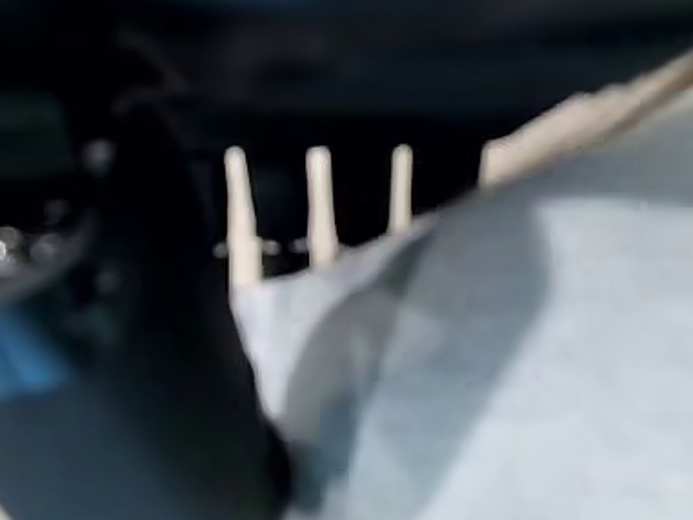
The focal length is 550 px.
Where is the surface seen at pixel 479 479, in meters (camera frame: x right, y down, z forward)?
(0.030, 0.050, 0.125)

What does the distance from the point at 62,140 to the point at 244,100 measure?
0.02 m

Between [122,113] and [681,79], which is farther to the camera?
[681,79]

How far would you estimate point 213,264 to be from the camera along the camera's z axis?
76mm

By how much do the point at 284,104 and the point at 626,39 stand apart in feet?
0.13

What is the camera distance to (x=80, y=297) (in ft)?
0.19

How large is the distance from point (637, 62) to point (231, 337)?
0.06m

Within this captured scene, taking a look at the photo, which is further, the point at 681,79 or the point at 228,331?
the point at 681,79

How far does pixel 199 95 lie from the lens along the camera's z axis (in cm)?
6.1

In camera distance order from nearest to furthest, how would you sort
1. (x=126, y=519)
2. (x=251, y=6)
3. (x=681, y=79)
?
1. (x=251, y=6)
2. (x=126, y=519)
3. (x=681, y=79)

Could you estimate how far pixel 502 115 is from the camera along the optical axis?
0.244 feet

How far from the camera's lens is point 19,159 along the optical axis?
0.202 ft

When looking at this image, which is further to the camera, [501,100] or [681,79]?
[681,79]

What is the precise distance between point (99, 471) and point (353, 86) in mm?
56

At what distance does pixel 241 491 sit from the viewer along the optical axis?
88mm

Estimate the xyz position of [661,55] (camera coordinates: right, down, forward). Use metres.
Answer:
(0.038, -0.024, 0.065)

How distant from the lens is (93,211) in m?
0.06

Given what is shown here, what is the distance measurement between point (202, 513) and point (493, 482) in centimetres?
7.0

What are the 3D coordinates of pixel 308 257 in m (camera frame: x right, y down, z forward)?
(-0.010, -0.001, 0.143)

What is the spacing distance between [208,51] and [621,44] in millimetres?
45

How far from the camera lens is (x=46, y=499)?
6.9 centimetres

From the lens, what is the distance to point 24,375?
58 millimetres

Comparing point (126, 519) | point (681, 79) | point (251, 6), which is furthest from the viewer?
point (681, 79)
